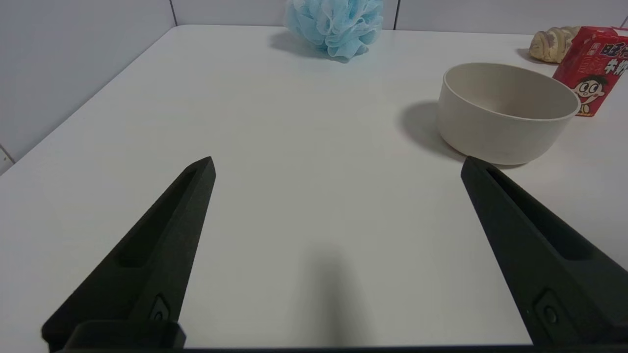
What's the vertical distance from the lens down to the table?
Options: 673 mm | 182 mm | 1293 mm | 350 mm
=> 182 mm
